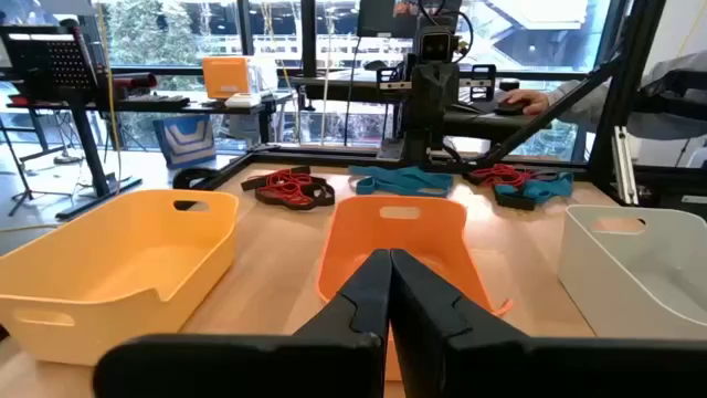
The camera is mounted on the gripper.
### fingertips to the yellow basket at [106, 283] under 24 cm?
No

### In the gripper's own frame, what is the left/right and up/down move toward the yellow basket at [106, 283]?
Left by 27.8 cm; down by 15.5 cm

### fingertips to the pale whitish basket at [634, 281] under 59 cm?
Yes

